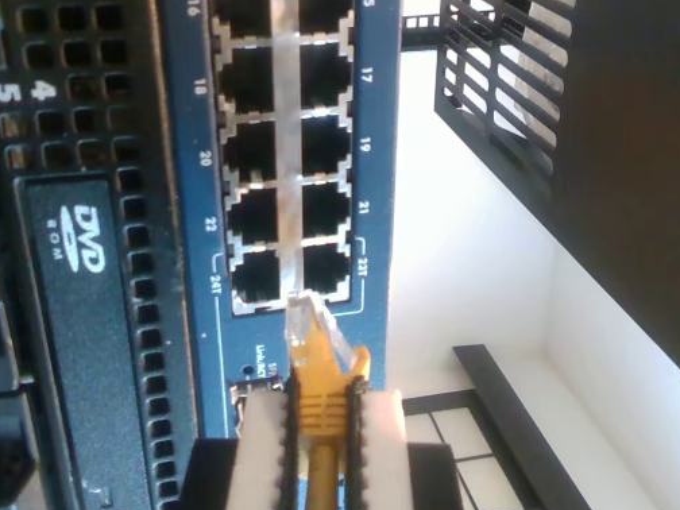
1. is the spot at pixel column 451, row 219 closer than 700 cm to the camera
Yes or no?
Yes
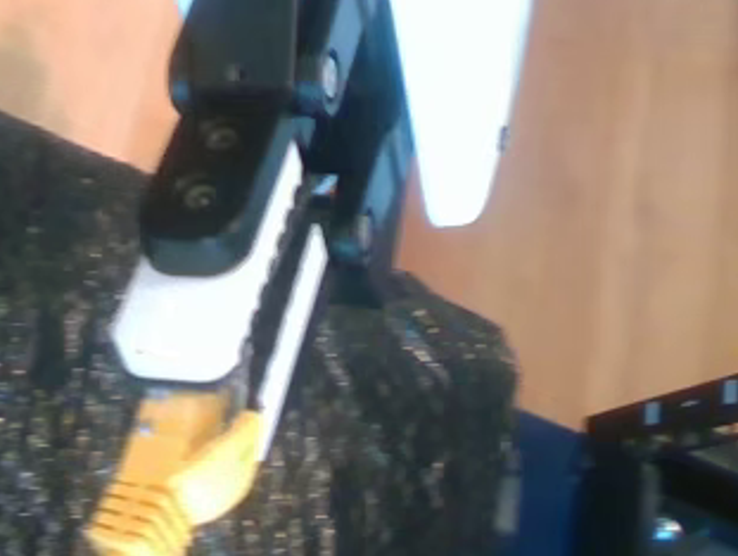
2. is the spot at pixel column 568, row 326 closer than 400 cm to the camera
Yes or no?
Yes
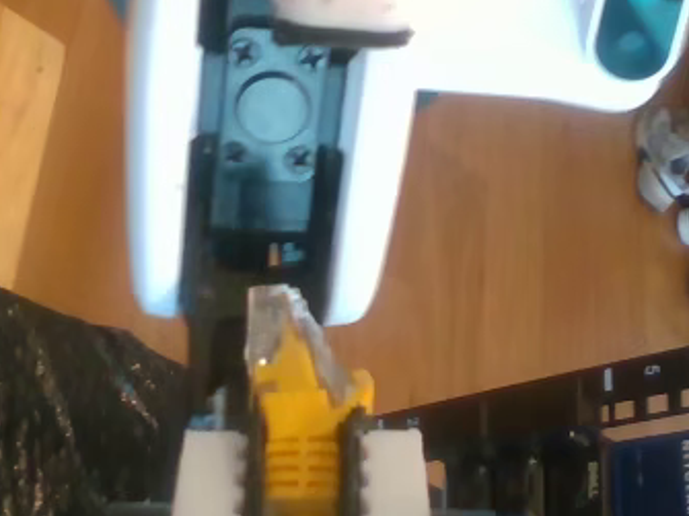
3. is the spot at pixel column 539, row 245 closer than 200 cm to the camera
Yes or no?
No
